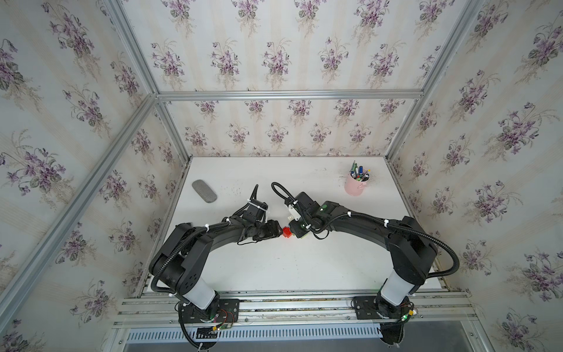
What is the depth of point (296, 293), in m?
0.795
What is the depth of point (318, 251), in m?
0.886
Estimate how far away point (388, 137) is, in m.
1.181
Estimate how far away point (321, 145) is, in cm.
121.2
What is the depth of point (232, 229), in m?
0.602
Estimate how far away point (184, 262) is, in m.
0.450
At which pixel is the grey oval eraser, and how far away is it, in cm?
(199, 185), 104.9 cm
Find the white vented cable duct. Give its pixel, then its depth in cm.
(172, 333), 70.1 cm
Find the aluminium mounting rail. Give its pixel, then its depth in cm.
(299, 306), 76.1 cm
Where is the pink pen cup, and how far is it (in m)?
(355, 182), 0.981 m
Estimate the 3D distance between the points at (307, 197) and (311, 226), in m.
0.093
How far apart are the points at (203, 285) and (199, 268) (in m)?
0.128
